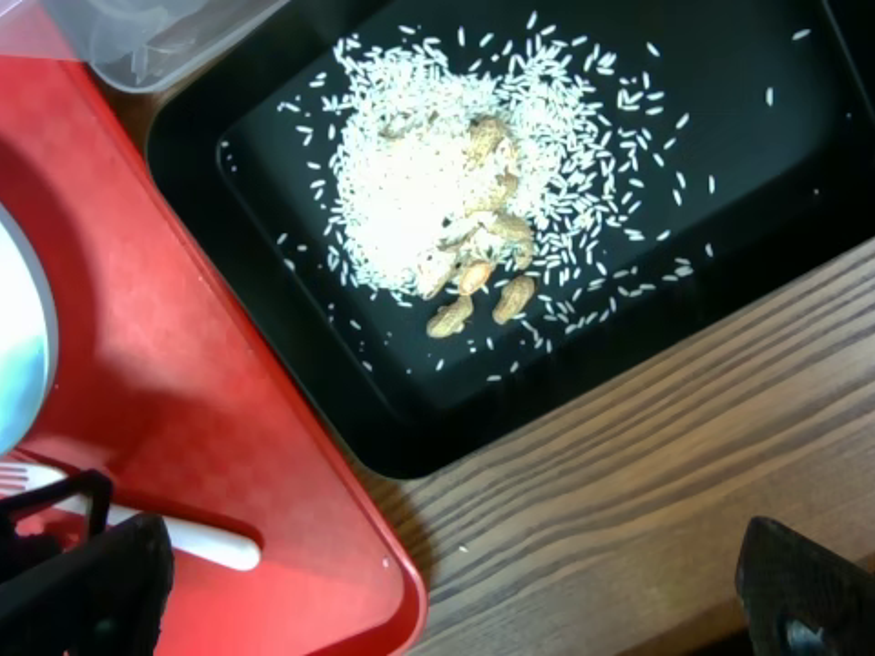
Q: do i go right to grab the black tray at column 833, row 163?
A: Yep.
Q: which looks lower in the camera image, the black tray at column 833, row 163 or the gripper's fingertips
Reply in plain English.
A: In the camera image, the gripper's fingertips appear lower than the black tray at column 833, row 163.
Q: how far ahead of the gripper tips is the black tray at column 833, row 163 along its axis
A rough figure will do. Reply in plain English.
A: The approach depth from the fingertips to the black tray at column 833, row 163 is about 18 cm.
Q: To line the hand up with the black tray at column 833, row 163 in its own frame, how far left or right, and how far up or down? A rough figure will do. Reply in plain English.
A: The alignment correction needed for the black tray at column 833, row 163 in the gripper's own frame is 16 cm to the right and 3 cm up.
